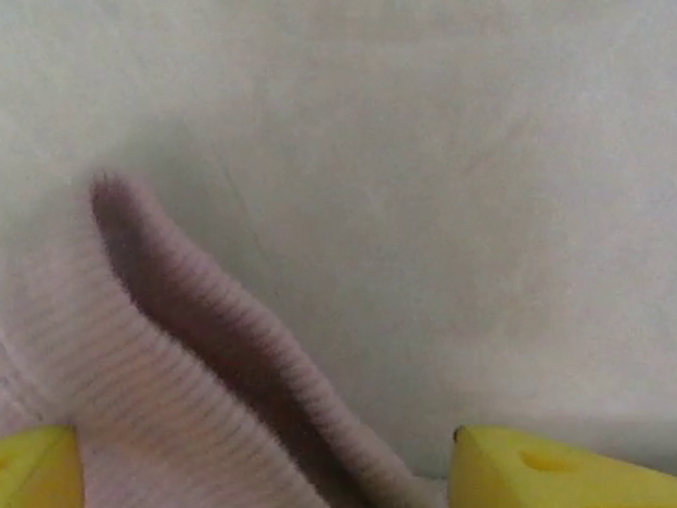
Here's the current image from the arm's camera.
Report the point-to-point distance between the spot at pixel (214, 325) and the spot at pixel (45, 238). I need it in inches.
1 inch
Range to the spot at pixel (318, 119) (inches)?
4 inches
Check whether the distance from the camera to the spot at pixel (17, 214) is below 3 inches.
no
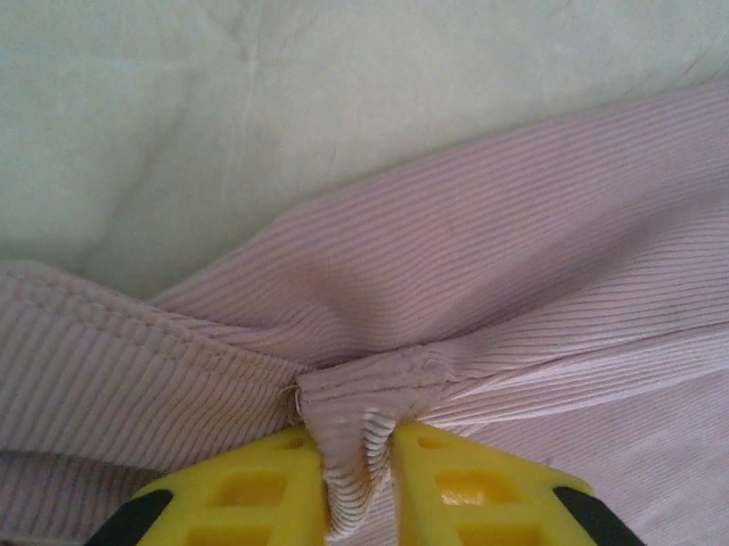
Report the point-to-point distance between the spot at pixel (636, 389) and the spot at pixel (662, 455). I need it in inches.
2 inches
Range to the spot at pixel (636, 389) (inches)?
5 inches
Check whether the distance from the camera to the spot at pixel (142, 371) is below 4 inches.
yes
